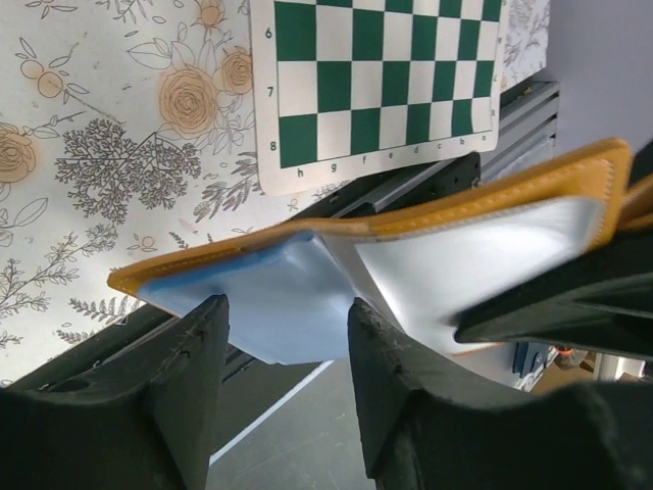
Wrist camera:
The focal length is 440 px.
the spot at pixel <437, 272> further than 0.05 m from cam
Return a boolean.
True
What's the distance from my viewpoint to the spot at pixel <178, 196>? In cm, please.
About 27.6 cm
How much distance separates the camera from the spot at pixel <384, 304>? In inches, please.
About 5.8 in
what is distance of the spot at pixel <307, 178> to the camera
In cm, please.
About 34.6 cm
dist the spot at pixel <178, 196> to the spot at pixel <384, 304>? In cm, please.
About 18.0 cm
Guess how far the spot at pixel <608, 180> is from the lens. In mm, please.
About 106 mm
